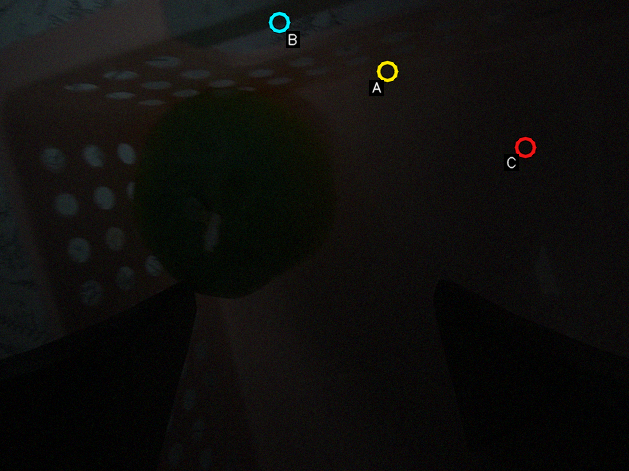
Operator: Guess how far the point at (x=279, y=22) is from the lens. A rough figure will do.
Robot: ~101 mm
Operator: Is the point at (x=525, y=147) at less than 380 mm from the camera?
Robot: yes
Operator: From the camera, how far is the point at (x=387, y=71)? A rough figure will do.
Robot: ~161 mm
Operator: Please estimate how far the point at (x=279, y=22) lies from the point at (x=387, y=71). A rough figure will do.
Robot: ~70 mm
